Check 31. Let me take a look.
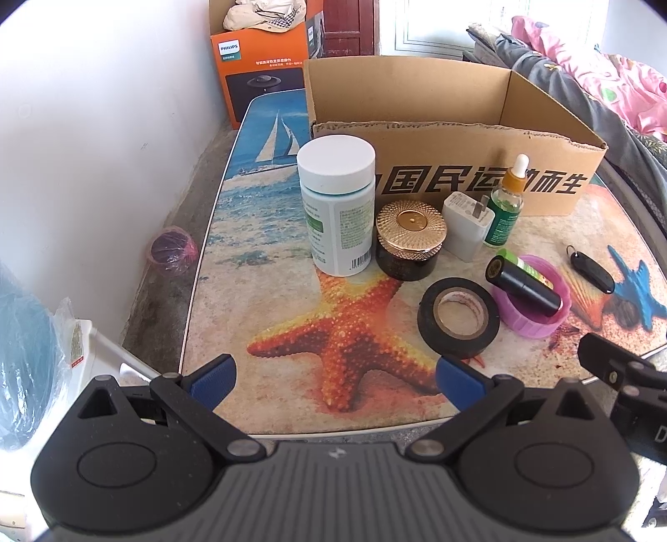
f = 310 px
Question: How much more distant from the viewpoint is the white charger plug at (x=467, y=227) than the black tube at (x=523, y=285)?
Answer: 33 mm

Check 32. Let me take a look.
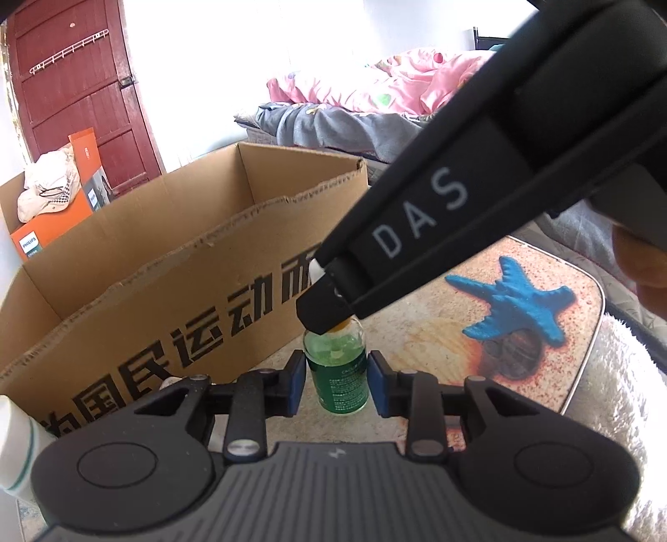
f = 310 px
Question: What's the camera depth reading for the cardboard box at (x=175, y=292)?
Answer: 152 mm

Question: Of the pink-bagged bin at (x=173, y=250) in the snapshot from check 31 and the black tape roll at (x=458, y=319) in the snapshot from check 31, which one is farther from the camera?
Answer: the pink-bagged bin

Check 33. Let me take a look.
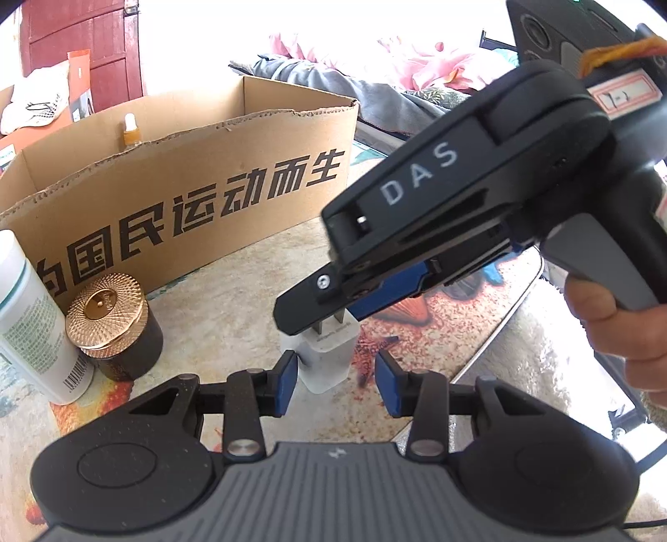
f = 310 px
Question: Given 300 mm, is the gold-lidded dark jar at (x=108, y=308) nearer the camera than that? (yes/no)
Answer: yes

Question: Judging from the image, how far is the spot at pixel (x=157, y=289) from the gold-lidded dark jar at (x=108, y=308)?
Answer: 72 mm

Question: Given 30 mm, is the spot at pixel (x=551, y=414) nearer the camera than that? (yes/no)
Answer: no

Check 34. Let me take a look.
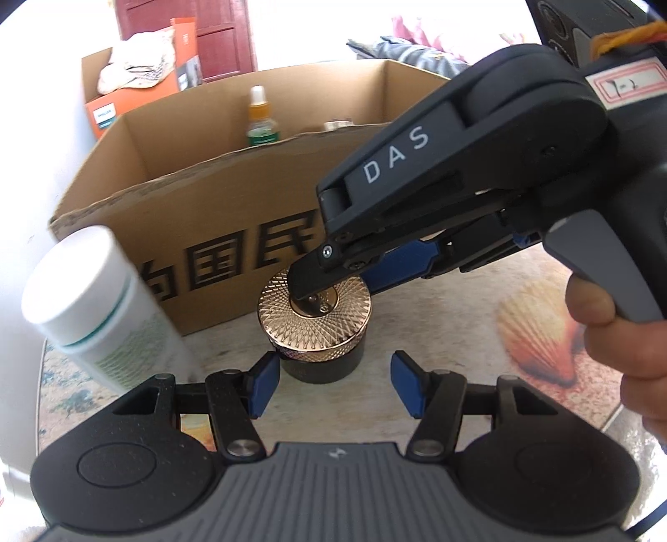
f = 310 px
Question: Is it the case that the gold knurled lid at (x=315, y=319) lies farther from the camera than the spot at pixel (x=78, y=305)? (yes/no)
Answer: yes

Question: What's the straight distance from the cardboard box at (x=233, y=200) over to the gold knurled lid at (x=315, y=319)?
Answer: 67 mm

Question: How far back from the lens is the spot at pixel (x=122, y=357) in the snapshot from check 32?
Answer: 143 mm

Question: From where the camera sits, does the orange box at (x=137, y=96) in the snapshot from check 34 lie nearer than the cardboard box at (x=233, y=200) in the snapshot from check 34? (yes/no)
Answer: no

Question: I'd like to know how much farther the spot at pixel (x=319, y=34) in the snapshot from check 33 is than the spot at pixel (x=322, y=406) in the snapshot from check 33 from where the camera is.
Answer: 603 mm

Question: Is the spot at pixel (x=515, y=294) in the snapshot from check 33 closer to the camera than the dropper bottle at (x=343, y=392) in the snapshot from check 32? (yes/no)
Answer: no

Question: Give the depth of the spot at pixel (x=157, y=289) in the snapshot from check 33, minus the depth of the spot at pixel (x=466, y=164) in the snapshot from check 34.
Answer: 152 mm

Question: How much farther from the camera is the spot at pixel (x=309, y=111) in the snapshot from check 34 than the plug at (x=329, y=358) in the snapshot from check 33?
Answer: 171 mm

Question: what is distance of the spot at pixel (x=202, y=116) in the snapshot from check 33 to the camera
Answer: 336 mm

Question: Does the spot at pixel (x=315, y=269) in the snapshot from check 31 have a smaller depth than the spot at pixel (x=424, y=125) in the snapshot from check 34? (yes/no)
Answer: no

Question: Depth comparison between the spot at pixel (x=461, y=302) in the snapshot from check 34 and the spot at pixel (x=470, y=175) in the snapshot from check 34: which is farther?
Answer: the spot at pixel (x=461, y=302) in the snapshot from check 34

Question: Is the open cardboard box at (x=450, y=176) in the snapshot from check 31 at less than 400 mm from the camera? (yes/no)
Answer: yes

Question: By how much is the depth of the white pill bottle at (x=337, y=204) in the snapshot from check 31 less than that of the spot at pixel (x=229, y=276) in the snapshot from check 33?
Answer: 34 mm

